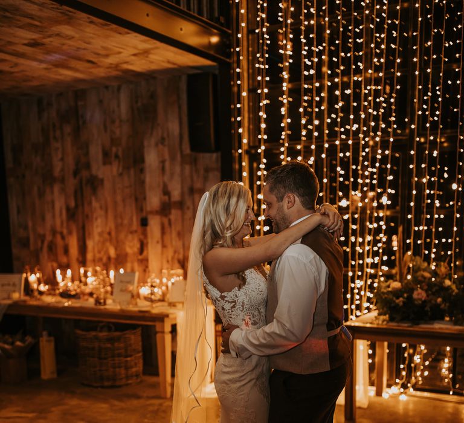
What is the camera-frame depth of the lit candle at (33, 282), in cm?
519.1
